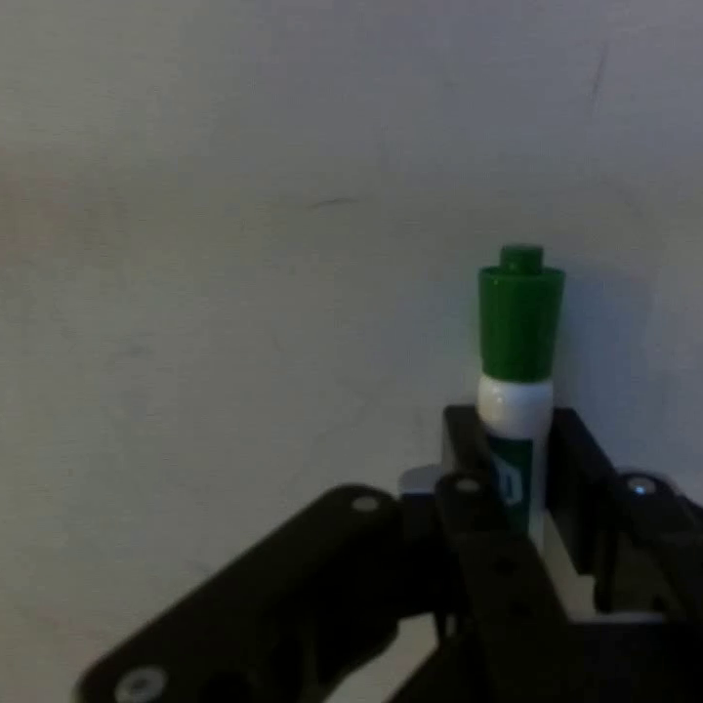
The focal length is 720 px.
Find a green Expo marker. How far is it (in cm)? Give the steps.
Position in the image: (521, 286)
Edge pixels: (477, 392), (552, 398)
Span in pixels = √((552 − 477)² + (398 − 392)²) = 75 px
Actual span ≈ 1.6 cm
Distance = focal length × actual span ÷ span in pixels = 720 × 1.6 ÷ 75 = 15.4 cm
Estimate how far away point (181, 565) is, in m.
0.187
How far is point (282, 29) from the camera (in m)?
0.152
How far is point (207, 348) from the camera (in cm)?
17.1
